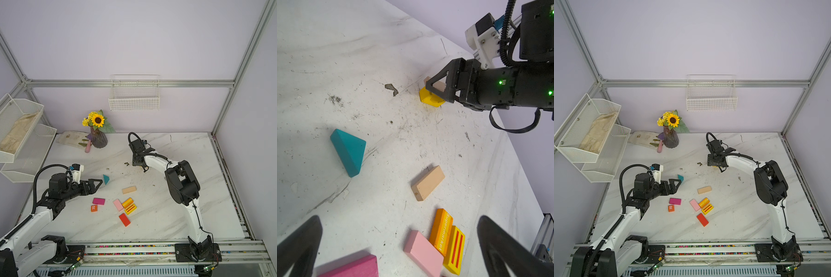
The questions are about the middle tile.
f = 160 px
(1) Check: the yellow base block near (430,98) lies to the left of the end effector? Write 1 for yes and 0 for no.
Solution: 0
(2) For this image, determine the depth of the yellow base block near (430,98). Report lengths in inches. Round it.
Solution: 14
